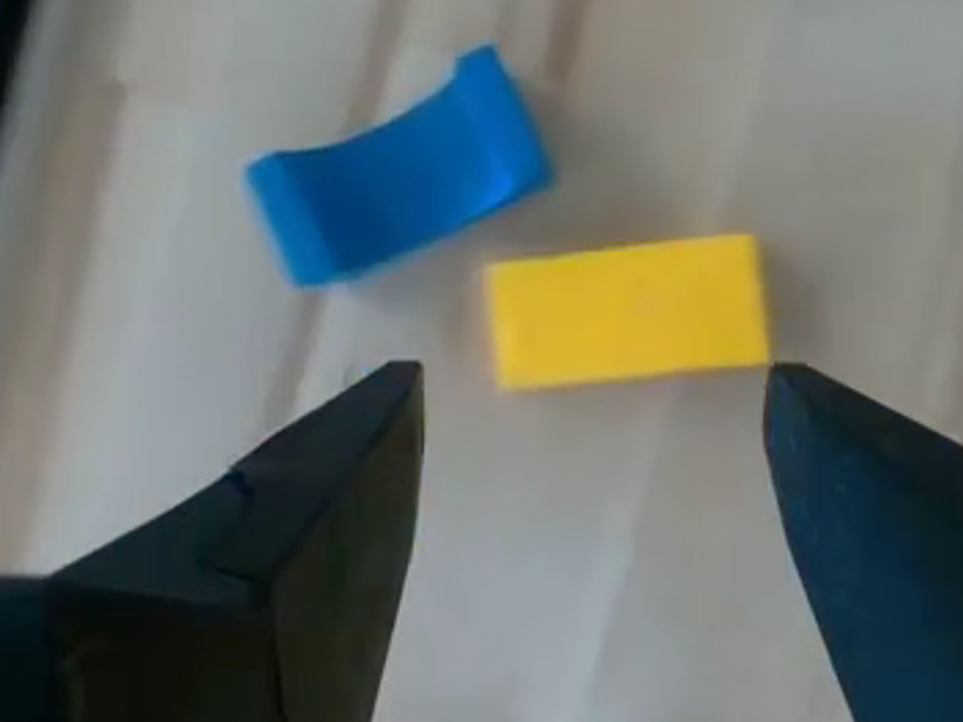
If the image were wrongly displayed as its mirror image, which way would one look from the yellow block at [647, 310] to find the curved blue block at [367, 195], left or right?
Right
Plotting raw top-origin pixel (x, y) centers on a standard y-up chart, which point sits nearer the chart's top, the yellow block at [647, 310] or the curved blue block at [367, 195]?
The yellow block
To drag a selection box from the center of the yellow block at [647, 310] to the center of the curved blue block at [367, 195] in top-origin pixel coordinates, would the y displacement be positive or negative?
Negative
